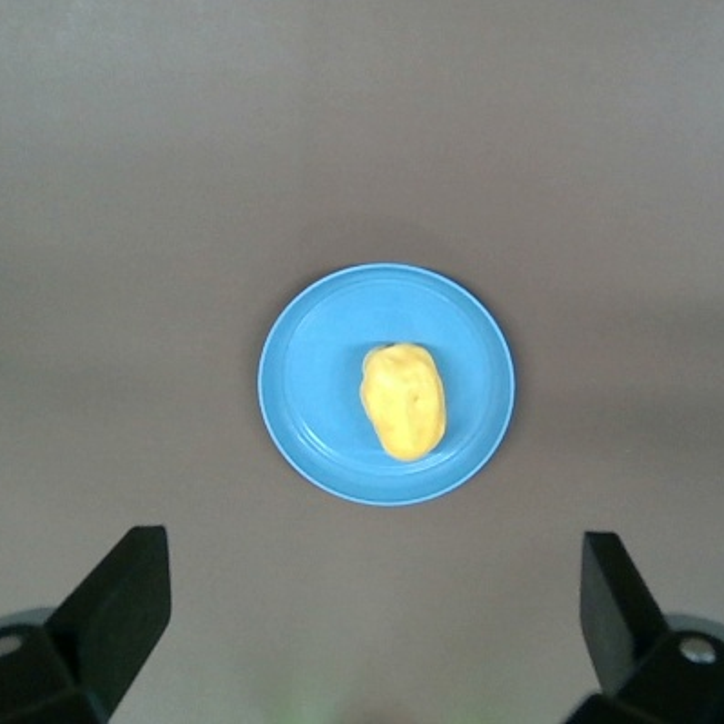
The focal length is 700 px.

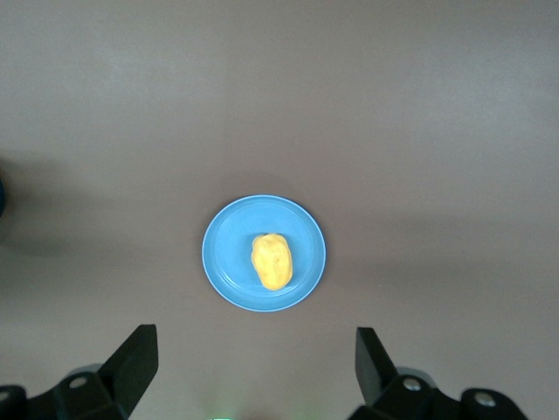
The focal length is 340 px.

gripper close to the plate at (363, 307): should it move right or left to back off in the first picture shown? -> right
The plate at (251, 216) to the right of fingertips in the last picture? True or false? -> false
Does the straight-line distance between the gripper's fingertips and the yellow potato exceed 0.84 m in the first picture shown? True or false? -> false
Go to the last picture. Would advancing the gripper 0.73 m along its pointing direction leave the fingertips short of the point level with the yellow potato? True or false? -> false
